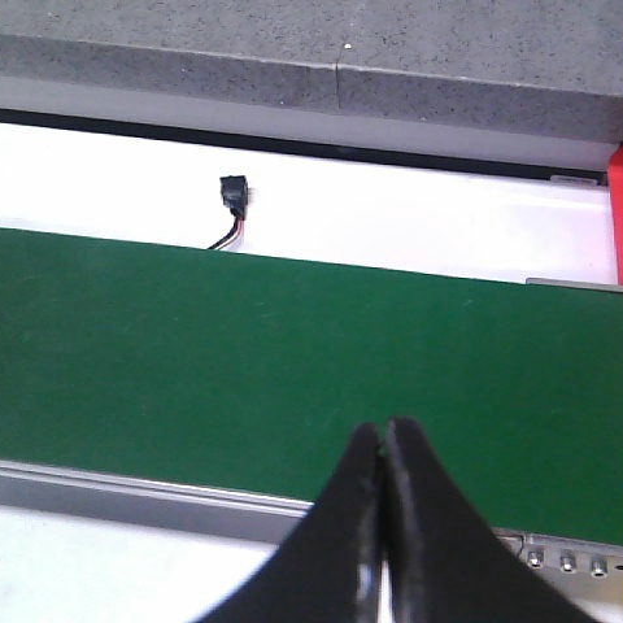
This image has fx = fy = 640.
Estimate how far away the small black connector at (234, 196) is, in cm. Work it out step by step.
Actual size ≈ 3.4 cm
Endpoints: (234, 177), (234, 217)
Size in pixels = 217 - 177 = 40 px
Distance from the camera = focal length · actual size / size in pixels = 640 · 3.4 / 40 = 54.4 cm
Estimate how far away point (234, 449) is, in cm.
31.9
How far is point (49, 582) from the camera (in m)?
0.346
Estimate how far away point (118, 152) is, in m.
0.564
